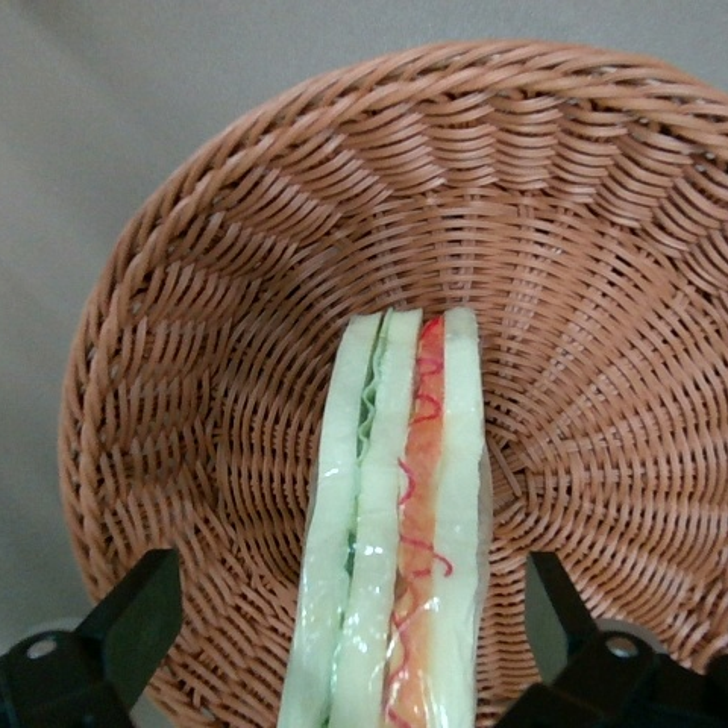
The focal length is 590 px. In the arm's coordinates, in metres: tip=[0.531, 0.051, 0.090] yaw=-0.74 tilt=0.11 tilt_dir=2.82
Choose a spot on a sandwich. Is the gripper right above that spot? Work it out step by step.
Sandwich: pixel (399, 531)
Where the gripper would land: (357, 560)
Error right in the image ≈ 0.012 m
Error up in the image ≈ 0.007 m
Image right, in the arm's axes = (cos(yaw), sin(yaw)) = (cos(-0.74), sin(-0.74)) = (0.738, -0.674)
Image up, in the arm's axes = (-sin(yaw), cos(yaw)) = (0.674, 0.738)
Move = error right × image right + error up × image up = 0.012 × (0.738, -0.674) + 0.007 × (0.674, 0.738) = (0.014, -0.003) m
New position = tip + move = (0.531, 0.051) + (0.014, -0.003) = (0.545, 0.048) m
Length of the move = √(0.014² + (-0.003)²) = 0.014 m
Lined up (within 0.02 m)? 0.014 < 0.02, so yes
